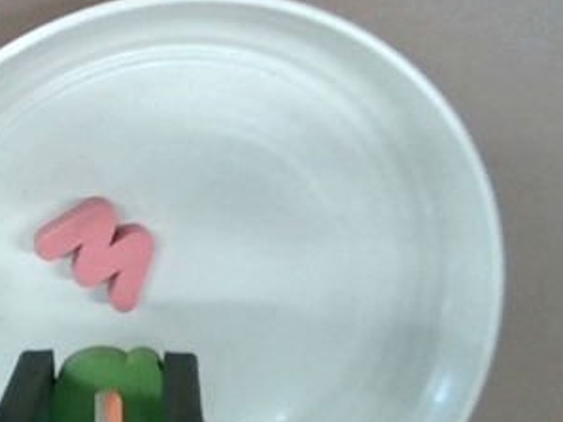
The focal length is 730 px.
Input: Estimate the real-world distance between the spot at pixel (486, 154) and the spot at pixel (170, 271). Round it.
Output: approximately 4 inches
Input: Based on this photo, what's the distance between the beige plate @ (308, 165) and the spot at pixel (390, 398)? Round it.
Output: approximately 3 inches
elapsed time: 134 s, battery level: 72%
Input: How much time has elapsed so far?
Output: So far, 134 s have elapsed.
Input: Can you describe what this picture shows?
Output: A wrist camera looks down at a pale round plate with a pink zigzag-shaped piece on it, while dark gripper fingers hold something green at the bottom edge.
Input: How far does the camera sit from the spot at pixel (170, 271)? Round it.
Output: approximately 9 inches
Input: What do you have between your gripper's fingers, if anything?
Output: I'm holding a green object with a bit of orange at its lower edge.
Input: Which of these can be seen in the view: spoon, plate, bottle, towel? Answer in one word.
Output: Plate
